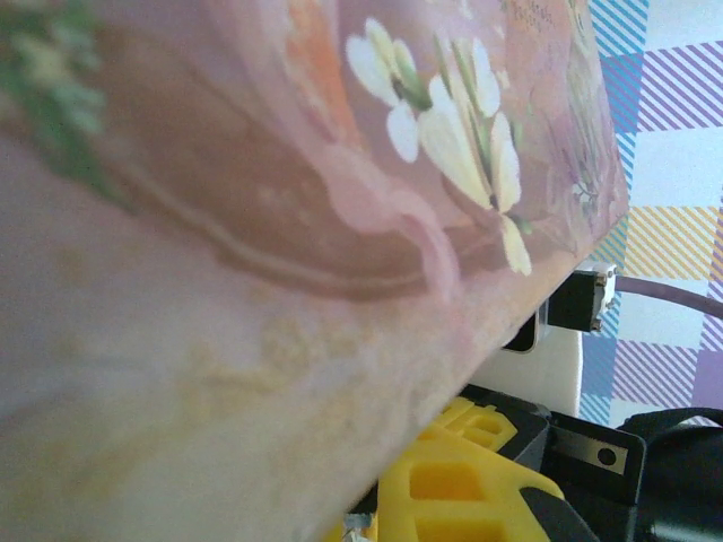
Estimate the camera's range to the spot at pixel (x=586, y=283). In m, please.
That's 0.167 m.
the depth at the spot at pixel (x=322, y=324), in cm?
The spot at pixel (x=322, y=324) sits about 5.3 cm away.
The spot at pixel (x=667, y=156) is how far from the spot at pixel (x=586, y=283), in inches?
18.3 in
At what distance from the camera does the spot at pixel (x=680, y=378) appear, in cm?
Estimated at 56.0 cm.
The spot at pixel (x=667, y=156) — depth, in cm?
Depth: 51.4 cm.
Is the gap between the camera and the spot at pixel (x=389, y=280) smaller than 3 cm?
no
